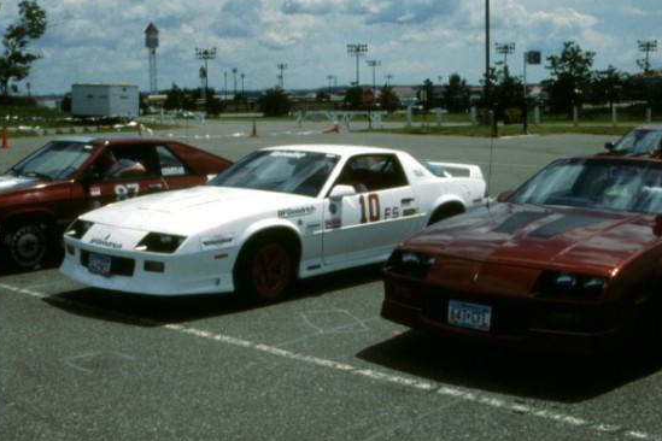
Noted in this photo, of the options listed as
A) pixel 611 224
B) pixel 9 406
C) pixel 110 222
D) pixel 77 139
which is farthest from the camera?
pixel 77 139

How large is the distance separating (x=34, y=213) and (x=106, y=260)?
86.8 inches

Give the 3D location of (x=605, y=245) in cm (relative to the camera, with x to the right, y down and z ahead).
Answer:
(167, 15, 572)

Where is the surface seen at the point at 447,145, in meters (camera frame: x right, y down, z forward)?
(3.76, -2.42, 30.32)

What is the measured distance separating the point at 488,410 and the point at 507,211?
2123mm

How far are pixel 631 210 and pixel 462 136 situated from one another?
30.0m

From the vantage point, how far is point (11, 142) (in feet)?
106

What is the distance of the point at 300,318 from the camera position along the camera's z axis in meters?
7.24

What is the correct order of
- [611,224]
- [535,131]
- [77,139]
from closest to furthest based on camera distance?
[611,224] < [77,139] < [535,131]

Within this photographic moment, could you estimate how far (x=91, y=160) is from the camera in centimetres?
954

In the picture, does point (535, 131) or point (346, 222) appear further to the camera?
point (535, 131)

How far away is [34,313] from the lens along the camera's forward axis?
740 cm

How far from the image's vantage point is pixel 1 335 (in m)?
6.70

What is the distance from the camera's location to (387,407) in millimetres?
5084

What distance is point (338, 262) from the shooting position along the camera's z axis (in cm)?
822

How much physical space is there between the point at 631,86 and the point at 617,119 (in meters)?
10.4

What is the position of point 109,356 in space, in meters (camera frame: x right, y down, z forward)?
(-1.45, 0.89, 6.14)

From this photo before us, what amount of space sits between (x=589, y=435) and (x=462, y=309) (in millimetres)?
1201

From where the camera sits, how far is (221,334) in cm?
674

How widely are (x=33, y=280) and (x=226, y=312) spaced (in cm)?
237

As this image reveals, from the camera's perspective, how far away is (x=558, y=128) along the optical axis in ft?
140

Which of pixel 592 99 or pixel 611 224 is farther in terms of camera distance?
pixel 592 99
